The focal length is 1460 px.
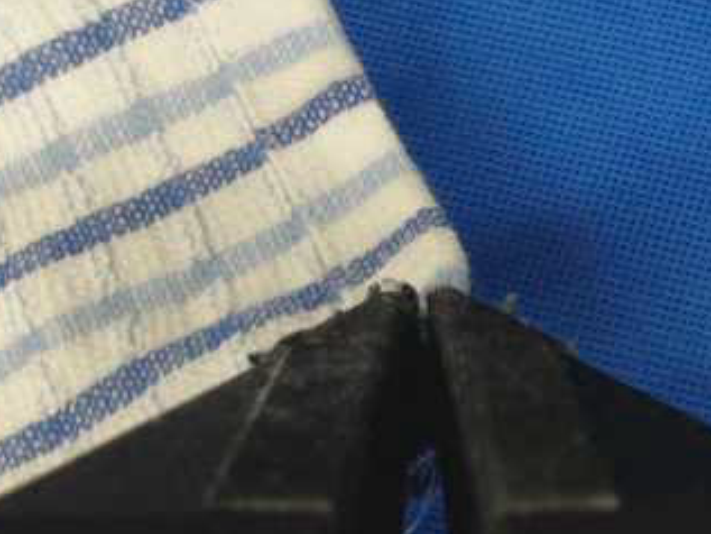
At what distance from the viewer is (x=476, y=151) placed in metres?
0.216

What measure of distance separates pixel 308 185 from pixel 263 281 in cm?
1.5

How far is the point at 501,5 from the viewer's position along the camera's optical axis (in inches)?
8.78

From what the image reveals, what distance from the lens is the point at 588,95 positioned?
0.712 feet

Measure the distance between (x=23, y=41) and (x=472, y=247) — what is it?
2.79 inches

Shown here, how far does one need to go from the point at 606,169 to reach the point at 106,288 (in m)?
0.074

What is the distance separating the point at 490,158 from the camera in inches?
8.49

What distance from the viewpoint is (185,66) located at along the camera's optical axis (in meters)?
0.207

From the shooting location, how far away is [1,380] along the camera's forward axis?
201 millimetres

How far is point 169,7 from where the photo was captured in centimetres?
20.8

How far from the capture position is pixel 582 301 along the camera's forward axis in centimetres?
20.9

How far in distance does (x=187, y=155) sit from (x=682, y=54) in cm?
7.6

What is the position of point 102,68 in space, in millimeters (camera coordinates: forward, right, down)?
(209, -36, -28)

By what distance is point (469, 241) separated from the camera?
0.213 metres

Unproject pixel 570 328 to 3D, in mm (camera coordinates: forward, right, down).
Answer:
(208, 31, 9)

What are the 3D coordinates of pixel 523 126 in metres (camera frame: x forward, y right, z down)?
(0.216, 0.025, -0.021)

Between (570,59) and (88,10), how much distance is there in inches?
2.81

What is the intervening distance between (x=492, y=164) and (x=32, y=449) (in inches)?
3.04
